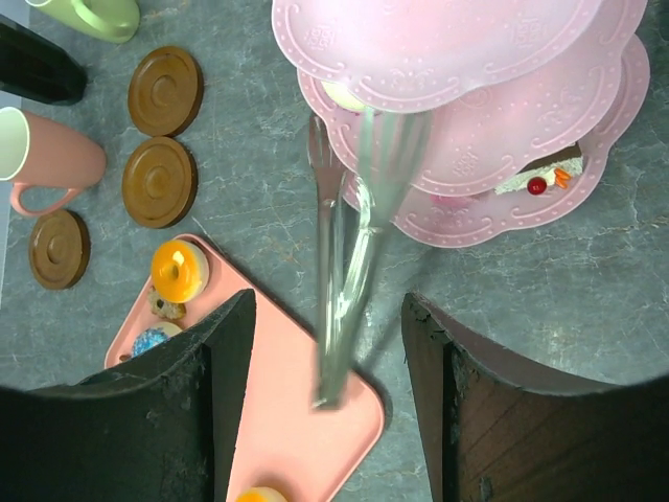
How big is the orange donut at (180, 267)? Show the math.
True span: about 6.7 cm
Edge pixels: (179, 240), (179, 302)
Span in pixels = 302 - 240 = 62 px
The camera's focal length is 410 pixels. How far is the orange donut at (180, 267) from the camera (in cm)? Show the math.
Distance from the camera = focal length * true span / span in pixels = 410 * 6.7 / 62 = 44.3 cm
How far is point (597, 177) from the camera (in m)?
0.303
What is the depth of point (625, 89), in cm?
29.8
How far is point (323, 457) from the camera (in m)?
0.395
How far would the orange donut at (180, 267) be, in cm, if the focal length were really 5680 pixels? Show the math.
Distance from the camera = focal length * true span / span in pixels = 5680 * 6.7 / 62 = 613.8 cm
